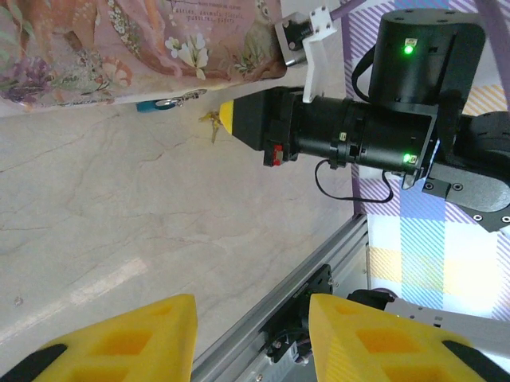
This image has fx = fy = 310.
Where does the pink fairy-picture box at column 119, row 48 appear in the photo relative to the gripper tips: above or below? The pink fairy-picture box at column 119, row 48 appears above the gripper tips in the photo.
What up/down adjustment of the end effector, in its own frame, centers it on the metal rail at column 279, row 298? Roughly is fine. Go 11in down.
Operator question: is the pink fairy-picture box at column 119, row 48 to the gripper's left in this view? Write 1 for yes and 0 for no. 1
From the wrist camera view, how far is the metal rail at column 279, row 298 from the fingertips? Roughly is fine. About 16in straight-line.
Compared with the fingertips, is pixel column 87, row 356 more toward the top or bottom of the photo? Pixel column 87, row 356 is closer to the bottom edge than the fingertips.
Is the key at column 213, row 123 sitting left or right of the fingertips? left
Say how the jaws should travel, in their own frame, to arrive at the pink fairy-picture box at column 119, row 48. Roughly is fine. You'd move 3in left, 3in up and 5in forward.
